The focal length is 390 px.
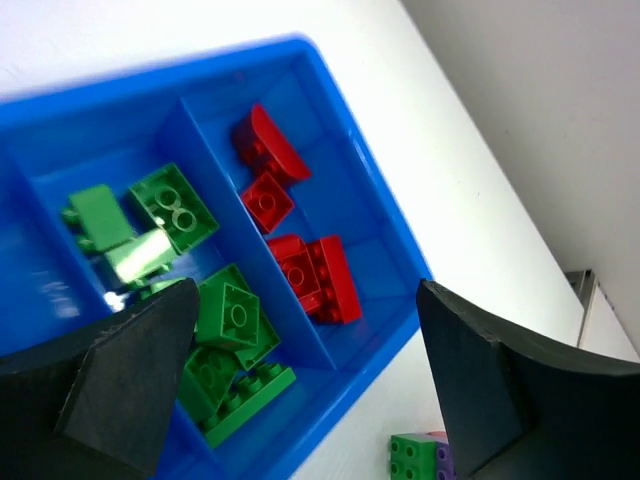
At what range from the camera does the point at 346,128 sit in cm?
25.0

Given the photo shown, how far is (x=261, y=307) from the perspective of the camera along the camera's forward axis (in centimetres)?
25.9

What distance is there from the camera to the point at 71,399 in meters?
0.07

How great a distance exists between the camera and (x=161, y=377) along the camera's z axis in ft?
0.38

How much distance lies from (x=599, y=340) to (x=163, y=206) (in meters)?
0.67

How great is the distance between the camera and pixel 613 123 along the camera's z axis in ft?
1.57

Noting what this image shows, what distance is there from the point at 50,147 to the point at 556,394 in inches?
8.41

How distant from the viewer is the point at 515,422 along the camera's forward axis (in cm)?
7.5

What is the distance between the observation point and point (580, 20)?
43.3cm

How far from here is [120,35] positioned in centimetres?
25.7

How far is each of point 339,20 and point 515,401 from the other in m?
0.41

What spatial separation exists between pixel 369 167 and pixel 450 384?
169mm

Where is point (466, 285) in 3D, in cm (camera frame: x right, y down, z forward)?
(15.9, 5.0, 43.5)

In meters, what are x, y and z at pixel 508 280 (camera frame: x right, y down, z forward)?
(0.232, 0.050, 0.491)

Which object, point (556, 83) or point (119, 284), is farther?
point (556, 83)

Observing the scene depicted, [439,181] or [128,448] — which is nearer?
[128,448]

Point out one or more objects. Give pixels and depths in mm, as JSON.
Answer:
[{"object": "tray", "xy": [353, 399], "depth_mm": 211}]

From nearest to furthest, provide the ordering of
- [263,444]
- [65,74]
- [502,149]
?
[263,444] < [65,74] < [502,149]
